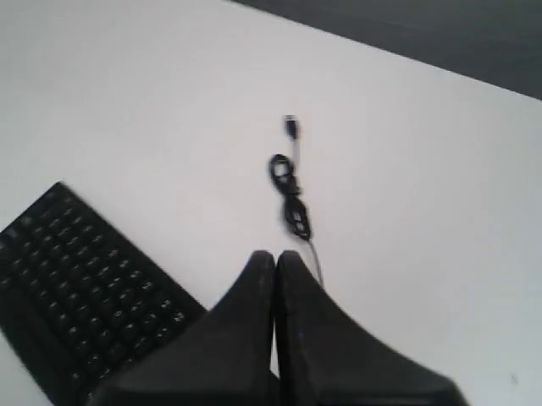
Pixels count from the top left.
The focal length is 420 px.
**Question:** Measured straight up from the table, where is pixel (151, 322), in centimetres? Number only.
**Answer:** 2.3

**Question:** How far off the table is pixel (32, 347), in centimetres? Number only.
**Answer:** 1.7

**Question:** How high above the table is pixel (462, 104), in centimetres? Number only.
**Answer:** 0.0

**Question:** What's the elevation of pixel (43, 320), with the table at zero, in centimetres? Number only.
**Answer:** 2.0

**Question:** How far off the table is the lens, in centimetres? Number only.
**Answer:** 39.2

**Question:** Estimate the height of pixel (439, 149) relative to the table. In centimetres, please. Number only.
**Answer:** 0.0

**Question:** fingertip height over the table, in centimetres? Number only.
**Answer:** 27.5

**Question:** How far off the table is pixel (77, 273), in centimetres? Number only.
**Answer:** 2.1

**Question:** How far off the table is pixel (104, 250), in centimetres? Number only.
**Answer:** 2.2

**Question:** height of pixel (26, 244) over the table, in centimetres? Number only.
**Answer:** 1.9

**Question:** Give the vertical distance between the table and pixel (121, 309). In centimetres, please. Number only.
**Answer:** 2.3

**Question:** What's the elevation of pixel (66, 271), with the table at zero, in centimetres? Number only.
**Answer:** 2.1

